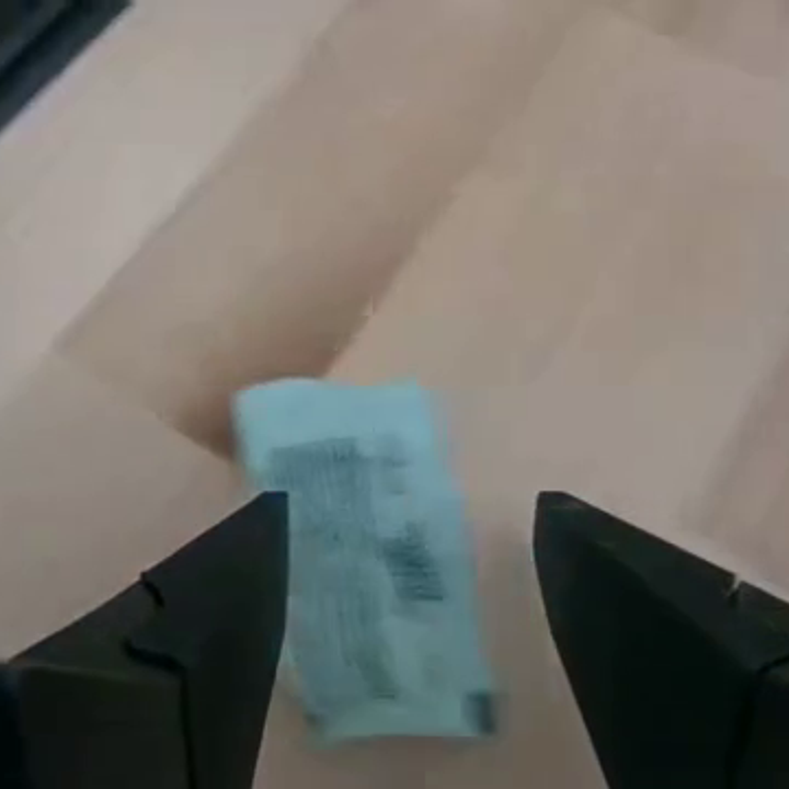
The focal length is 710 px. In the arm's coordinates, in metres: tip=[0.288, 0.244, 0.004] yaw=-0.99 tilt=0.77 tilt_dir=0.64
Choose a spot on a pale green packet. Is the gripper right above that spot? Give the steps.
Pale green packet: at (367, 553)
Where the gripper would land: (408, 536)
Gap right in the picture ~ -0.007 m
Gap up in the picture ~ -0.004 m
Picture right, in the arm's axes = (cos(yaw), sin(yaw)) = (cos(-0.99), sin(-0.99)) = (0.549, -0.836)
Picture up, in the arm's axes = (-sin(yaw), cos(yaw)) = (0.836, 0.549)
Move = gap right * picture right + gap up * picture up = -0.007 * (0.549, -0.836) + (-0.004) * (0.836, 0.549) = (-0.007, 0.004) m
Target = tip + move = (0.288, 0.244) + (-0.007, 0.004) = (0.281, 0.248) m
Distance to move = sqrt((-0.007)**2 + 0.004**2) = 0.008 m
Lined up (within 0.02 m)? 0.008 < 0.02, so yes
